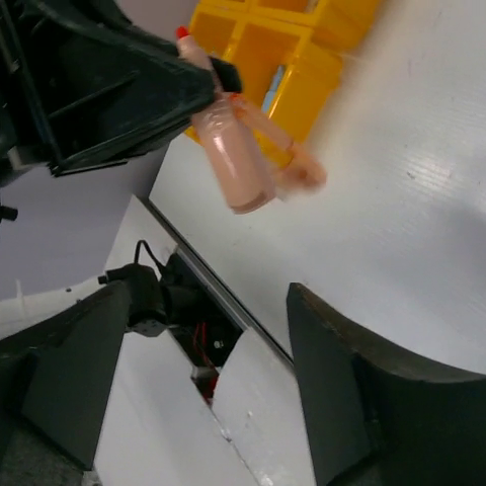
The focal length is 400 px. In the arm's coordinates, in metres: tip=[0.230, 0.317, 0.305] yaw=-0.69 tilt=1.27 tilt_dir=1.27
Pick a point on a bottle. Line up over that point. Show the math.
Bottle: at (236, 157)
Going straight down, the gripper lands at: (482, 311)
Gap right in the image: about 0.011 m, after correcting for the viewing angle (in raw pixels, the point is left of the landing spot)
Gap up in the image: about 0.052 m
Image right, in the arm's axes = (cos(yaw), sin(yaw)) = (cos(-0.69), sin(-0.69)) = (0.771, -0.637)
Image up, in the arm's axes = (-sin(yaw), cos(yaw)) = (0.637, 0.771)
Move = gap right * image right + gap up * image up = 0.011 * (0.771, -0.637) + 0.052 * (0.637, 0.771) = (0.042, 0.033) m
Target = tip + move = (0.230, 0.317) + (0.042, 0.033) = (0.272, 0.350) m
Length of the move = sqrt(0.042^2 + 0.033^2) = 0.053 m
Already lined up (within 0.02 m)? 0.053 >= 0.02, so no
